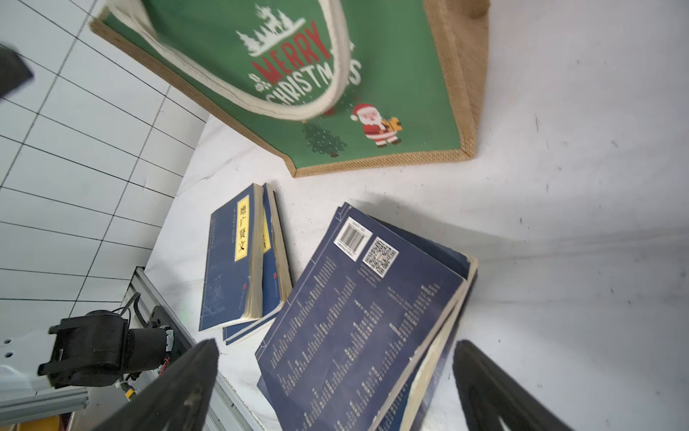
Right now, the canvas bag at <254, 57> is 21.4 cm from the gripper tips.
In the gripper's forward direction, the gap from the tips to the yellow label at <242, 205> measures 28.1 cm.
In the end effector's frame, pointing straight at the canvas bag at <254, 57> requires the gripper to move up.
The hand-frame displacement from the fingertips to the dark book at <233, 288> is 14.1 cm left, 14.3 cm down and 19.0 cm forward.
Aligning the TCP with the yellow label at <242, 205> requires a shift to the left.
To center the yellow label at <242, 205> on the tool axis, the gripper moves 14.7 cm left and 6.8 cm down.
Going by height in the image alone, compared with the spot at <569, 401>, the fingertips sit higher.
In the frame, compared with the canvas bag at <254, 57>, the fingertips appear lower.
